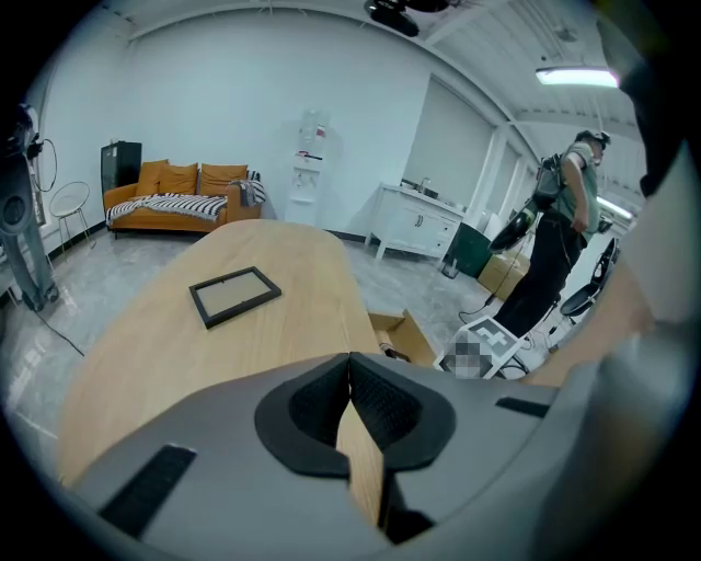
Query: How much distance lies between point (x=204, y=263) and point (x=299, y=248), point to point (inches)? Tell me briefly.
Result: About 11.1 in apart.
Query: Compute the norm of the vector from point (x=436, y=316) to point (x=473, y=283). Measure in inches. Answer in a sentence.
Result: It's about 56.6 in.
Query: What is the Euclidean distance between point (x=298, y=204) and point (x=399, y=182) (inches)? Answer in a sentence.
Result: I get 48.6 in.
